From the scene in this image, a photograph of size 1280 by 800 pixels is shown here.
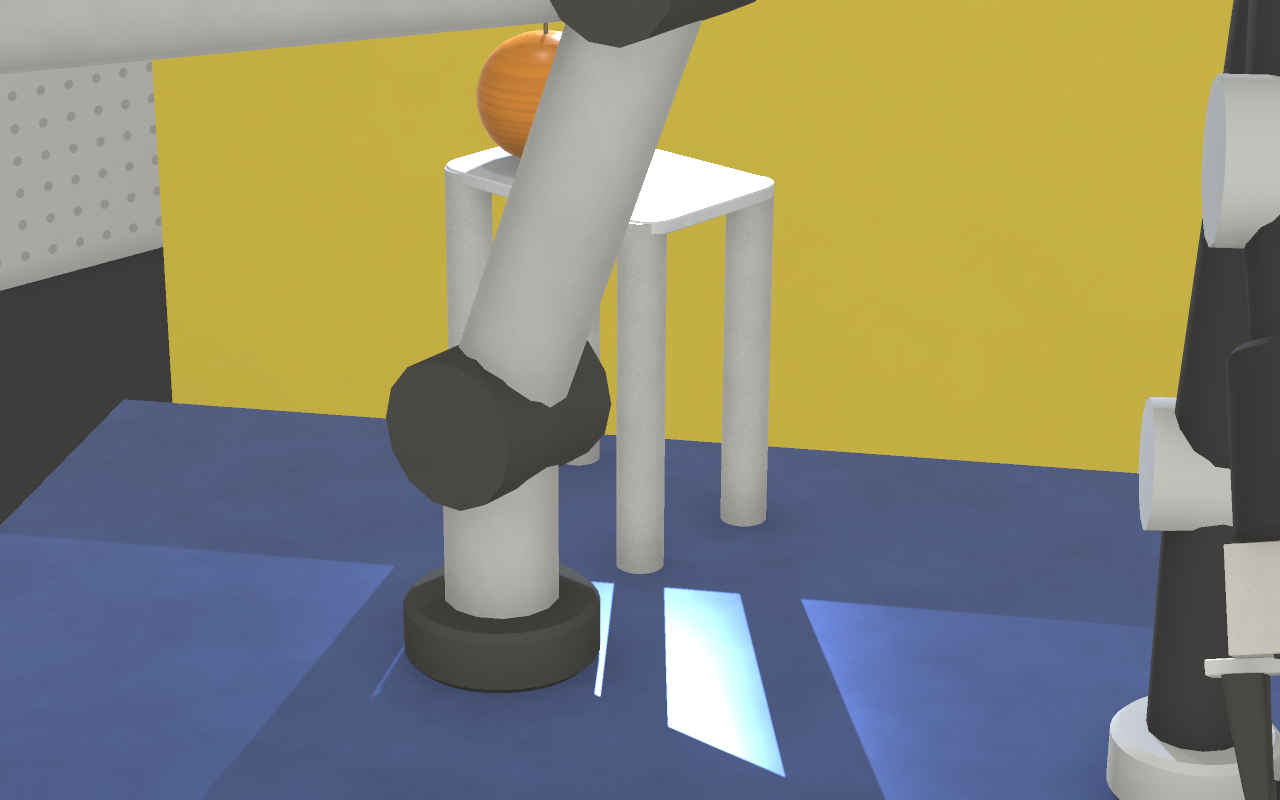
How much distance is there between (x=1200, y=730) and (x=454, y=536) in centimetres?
40.1

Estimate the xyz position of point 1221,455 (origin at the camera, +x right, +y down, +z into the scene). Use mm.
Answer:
(268, 26, 1263)

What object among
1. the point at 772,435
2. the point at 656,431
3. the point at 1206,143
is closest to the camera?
the point at 1206,143

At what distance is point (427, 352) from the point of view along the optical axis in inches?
76.19

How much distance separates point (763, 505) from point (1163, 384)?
0.34m

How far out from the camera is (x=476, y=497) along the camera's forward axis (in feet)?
4.65

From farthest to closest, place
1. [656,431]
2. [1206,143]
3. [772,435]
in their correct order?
1. [772,435]
2. [656,431]
3. [1206,143]

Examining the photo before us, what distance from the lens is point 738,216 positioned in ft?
5.22

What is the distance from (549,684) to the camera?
145.8 cm

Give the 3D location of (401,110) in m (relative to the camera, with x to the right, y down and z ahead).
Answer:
(-0.163, -0.198, 1.874)

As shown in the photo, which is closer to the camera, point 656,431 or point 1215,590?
point 1215,590

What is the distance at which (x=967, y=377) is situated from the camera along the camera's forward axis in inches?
73.64

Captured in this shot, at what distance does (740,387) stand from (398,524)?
225 millimetres

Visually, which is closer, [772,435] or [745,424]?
[745,424]

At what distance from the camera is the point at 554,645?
145.0 cm

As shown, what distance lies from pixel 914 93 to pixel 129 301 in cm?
275.3

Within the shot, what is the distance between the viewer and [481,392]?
1.39 meters

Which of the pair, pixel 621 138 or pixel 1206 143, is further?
pixel 621 138

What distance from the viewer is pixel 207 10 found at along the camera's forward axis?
1.33 metres

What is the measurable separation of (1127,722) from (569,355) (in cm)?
33.5

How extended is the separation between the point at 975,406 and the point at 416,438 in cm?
56.6

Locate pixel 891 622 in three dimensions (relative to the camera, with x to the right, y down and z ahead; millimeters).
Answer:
(141, 125, 1538)

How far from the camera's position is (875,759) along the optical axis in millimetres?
1390
